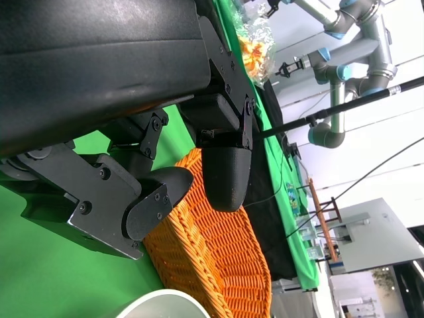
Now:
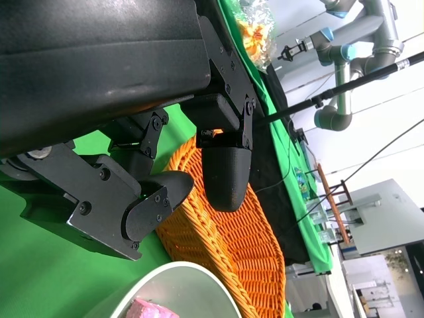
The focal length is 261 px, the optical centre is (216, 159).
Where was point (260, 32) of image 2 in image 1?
[259, 50]
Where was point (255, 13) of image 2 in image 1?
[256, 31]
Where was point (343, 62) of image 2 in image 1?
[338, 82]
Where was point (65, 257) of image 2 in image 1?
[54, 272]
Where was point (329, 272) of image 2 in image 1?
[316, 289]
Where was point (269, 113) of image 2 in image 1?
[264, 129]
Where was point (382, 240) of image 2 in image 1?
[369, 259]
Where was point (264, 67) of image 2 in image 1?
[261, 83]
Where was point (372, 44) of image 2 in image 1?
[367, 65]
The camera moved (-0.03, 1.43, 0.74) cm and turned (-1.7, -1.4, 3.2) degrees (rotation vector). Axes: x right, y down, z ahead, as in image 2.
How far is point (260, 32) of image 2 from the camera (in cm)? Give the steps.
Match in image 1: (259, 50)
Lens distortion: small
Corrected for the turn = (259, 50) rotated by (1.7, 1.4, -3.2) degrees = (260, 38)
Parallax in y = 38 - 32 = 6 px, too small to triangulate
Depth: about 83.6 cm
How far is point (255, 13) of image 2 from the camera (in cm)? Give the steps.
Match in image 1: (256, 31)
Lens distortion: small
Corrected for the turn = (256, 31) rotated by (1.7, 1.4, -3.2) degrees = (256, 18)
Parallax in y = 18 - 13 = 5 px, too small to triangulate
Depth: about 80.9 cm
